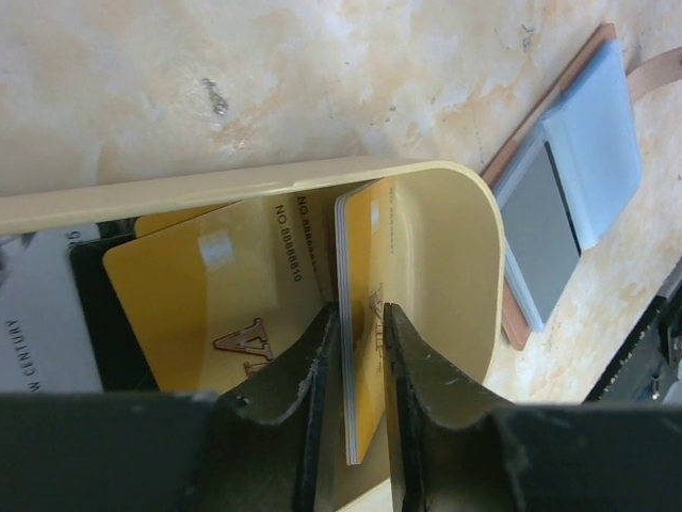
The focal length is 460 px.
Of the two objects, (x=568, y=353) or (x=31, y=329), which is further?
(x=568, y=353)

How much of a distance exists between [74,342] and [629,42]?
31.9cm

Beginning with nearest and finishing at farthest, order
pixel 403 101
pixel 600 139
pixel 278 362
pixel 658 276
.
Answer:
pixel 278 362 → pixel 403 101 → pixel 600 139 → pixel 658 276

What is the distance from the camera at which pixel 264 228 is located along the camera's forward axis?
13.2 centimetres

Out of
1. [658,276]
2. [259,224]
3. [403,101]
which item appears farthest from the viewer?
[658,276]

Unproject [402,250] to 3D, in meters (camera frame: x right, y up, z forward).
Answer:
(0.024, 0.002, 0.178)

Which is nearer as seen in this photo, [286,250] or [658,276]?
[286,250]

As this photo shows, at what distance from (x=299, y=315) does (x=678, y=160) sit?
1.184 feet

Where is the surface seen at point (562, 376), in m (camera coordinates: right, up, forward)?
(0.152, -0.082, 0.308)

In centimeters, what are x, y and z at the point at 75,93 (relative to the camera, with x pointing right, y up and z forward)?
(-6.4, 3.9, 11.3)

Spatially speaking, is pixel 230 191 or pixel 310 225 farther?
pixel 310 225

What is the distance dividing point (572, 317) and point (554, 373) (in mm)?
40

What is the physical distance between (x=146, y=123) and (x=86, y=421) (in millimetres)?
108

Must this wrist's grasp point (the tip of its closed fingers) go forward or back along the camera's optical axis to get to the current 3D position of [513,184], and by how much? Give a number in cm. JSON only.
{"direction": "forward", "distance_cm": 5.8}

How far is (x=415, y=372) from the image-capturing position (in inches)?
3.49

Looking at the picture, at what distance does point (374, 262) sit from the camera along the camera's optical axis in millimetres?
141

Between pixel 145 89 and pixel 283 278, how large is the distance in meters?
0.063

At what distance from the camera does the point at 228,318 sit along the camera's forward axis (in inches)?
5.17

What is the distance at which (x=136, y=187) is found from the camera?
11.3cm

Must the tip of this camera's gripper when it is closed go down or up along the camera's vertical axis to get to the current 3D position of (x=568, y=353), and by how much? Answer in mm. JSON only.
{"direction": "down", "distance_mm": 47}

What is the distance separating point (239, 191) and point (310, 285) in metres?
0.051

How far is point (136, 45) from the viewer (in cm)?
11.9

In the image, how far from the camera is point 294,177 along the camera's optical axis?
114mm

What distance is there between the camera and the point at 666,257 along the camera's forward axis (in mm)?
381

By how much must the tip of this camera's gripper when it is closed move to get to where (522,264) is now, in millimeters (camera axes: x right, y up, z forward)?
(83, 15, 74)

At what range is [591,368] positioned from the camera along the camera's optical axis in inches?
13.20

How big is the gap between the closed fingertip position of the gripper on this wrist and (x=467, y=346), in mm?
50
